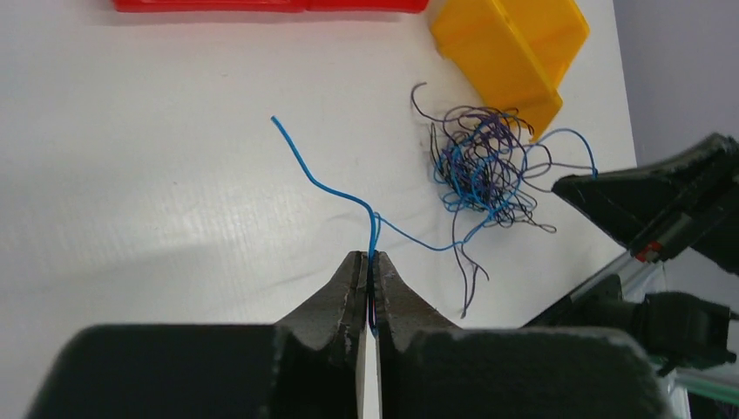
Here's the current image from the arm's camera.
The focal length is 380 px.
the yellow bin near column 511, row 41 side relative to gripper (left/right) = Right.
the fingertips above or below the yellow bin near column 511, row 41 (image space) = Below.
